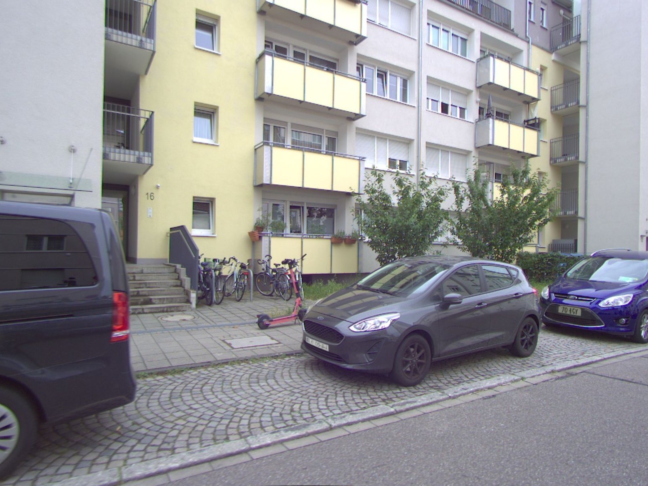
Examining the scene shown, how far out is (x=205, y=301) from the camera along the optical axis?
9.29 m

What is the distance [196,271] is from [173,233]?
4.72 feet

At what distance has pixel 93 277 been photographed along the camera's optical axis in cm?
291

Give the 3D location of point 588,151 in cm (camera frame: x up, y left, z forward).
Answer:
(443, -1328, 2059)

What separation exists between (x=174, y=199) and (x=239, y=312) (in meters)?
5.23

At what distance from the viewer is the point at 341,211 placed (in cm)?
1508

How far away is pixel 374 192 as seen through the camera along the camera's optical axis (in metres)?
13.7

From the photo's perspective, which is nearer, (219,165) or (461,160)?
(219,165)

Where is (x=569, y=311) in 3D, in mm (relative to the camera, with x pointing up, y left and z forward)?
(-1251, -4638, 7712)

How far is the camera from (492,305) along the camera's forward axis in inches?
220

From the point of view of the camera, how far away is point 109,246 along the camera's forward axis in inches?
122

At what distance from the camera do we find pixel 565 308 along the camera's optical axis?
308 inches

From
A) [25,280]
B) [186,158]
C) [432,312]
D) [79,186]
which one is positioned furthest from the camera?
[186,158]

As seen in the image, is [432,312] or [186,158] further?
[186,158]

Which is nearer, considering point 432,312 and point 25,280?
point 25,280

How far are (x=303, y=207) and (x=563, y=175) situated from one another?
60.8ft

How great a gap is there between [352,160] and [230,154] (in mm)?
4334

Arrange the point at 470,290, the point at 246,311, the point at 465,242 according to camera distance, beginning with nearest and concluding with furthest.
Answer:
the point at 470,290
the point at 246,311
the point at 465,242

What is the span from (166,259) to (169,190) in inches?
84.1

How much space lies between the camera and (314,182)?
13.5 meters

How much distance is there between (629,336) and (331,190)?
31.8 feet

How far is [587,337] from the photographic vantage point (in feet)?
23.7

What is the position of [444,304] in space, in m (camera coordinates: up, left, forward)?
(-0.75, -1.52, 5.10)
